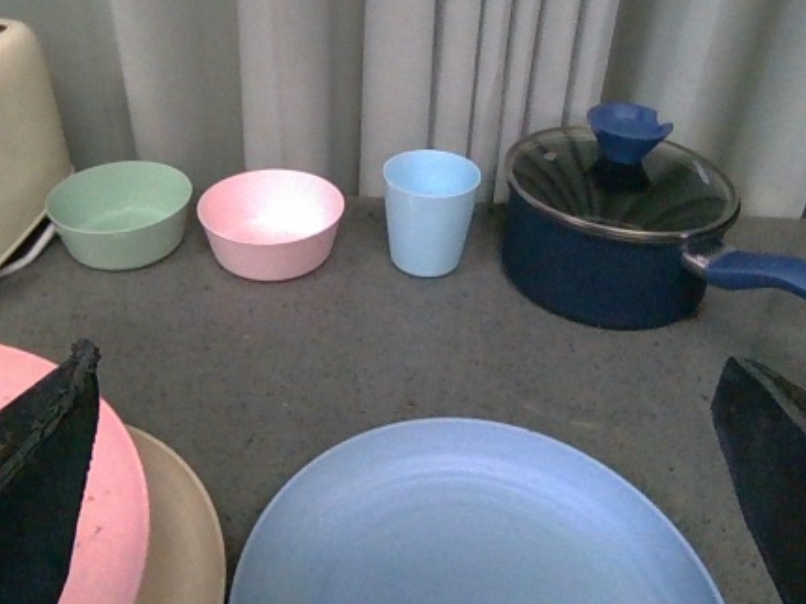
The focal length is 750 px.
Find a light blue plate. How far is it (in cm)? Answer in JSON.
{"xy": [432, 533], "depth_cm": 38.3}
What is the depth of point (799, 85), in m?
0.609
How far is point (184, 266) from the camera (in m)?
0.594
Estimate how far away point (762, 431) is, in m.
0.090
